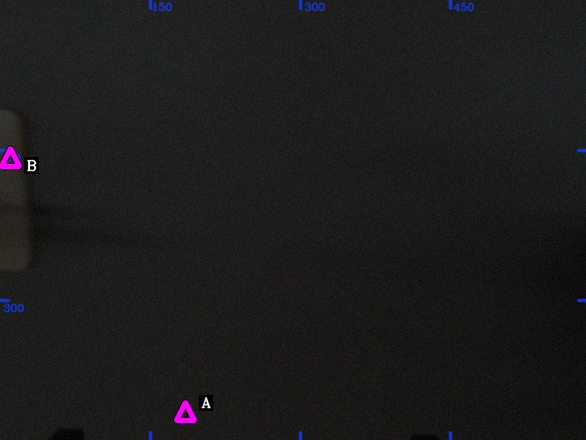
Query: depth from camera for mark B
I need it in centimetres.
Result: 53.0
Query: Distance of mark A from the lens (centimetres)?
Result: 60.8
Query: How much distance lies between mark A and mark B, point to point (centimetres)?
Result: 32.6
